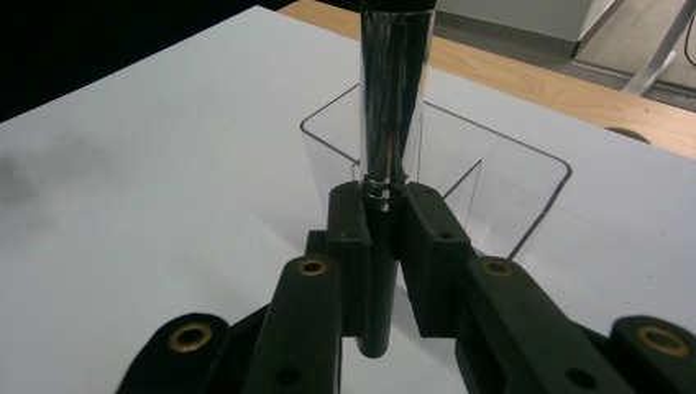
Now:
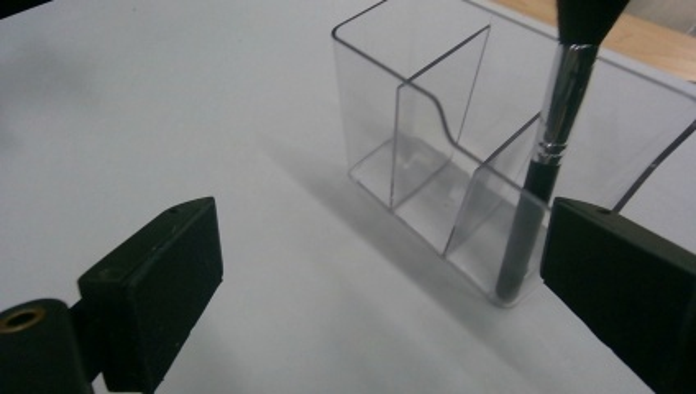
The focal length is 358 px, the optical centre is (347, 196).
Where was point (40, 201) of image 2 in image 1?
[61, 271]
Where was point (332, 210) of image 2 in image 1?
hidden
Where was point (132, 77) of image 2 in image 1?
[139, 157]
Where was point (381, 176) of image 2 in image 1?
hidden
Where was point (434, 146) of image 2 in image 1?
hidden
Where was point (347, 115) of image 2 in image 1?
[319, 184]
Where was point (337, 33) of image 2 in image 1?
[304, 126]
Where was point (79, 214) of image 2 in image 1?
[96, 281]
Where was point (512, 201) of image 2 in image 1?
hidden
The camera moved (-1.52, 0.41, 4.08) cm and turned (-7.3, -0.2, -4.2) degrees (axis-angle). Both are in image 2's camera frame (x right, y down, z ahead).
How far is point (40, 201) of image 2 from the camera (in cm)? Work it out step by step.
Match in image 1: (61, 271)
Lens distortion: small
Corrected for the turn = (61, 271) rotated by (7.3, 0.2, 4.2) degrees = (64, 204)
Disparity in x = 64 − 40 = 24 px
Pixels from centre = 64 − 347 = -283 px
Depth = (focal length × move right − pixels from centre × move ahead) ÷ disparity = (358 × (-1.52) − (-283) × 4.08) ÷ 24 = (-544.16 − (-1154.64)) ÷ 24 = 610.48 ÷ 24 = 25.4 cm
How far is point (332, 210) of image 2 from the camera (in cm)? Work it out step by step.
Match in image 1: hidden, so can't triangulate
Depth by eye ≈ 22.3 cm
